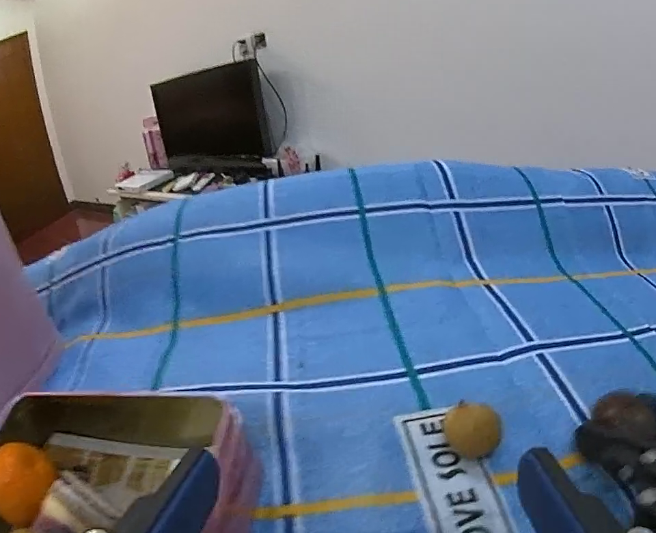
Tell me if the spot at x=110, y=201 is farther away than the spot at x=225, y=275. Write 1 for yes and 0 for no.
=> 1
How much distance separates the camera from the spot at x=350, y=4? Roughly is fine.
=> The camera is separated from the spot at x=350, y=4 by 134 centimeters.
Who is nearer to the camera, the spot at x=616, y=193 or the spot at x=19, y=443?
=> In the depth comparison of the spot at x=616, y=193 and the spot at x=19, y=443, the closer one is the spot at x=19, y=443.
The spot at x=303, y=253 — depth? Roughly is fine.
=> The depth of the spot at x=303, y=253 is 33 centimeters.
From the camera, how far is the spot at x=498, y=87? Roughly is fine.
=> The estimated depth of the spot at x=498, y=87 from the camera is 119 centimeters.
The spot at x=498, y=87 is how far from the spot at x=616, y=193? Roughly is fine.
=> The segment joining the spot at x=616, y=193 and the spot at x=498, y=87 has a length of 103 centimeters.
